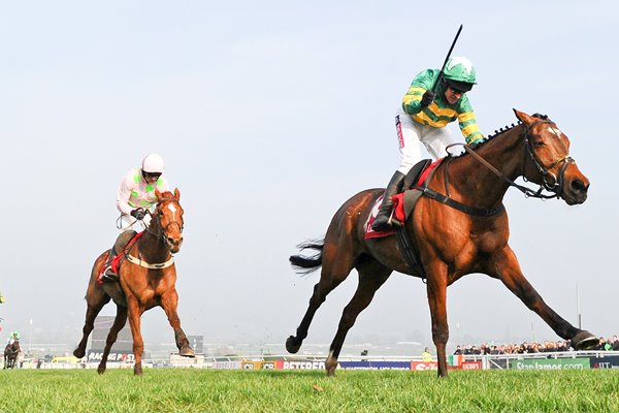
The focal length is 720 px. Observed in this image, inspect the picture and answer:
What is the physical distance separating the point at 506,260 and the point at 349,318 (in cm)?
276

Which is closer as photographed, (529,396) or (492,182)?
(529,396)

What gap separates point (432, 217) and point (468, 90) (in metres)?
1.74

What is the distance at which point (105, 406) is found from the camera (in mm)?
4977

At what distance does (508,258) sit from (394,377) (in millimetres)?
1782

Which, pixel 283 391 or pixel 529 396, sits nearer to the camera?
pixel 529 396

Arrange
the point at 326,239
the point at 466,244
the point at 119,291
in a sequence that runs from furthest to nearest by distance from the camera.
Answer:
the point at 119,291 > the point at 326,239 > the point at 466,244

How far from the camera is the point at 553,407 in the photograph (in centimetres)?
421

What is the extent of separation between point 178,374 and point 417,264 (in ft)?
17.1

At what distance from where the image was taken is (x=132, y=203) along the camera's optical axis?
12141 mm

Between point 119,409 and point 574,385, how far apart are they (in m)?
3.43

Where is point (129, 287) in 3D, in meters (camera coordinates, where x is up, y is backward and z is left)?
(-1.24, -11.03, 2.76)

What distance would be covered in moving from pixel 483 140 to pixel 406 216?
119cm

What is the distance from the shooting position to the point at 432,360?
2742 cm

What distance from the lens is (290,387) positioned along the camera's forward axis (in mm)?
6223

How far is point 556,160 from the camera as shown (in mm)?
6797

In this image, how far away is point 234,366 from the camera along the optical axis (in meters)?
31.9

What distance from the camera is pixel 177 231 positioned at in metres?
10.4

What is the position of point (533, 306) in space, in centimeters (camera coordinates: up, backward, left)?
(-100, -723, -226)

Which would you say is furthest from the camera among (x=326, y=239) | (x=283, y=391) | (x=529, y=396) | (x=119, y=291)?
(x=119, y=291)

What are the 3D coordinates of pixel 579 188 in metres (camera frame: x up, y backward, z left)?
(0.17, -6.57, -2.47)

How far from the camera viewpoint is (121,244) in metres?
12.0

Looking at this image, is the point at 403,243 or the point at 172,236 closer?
the point at 403,243
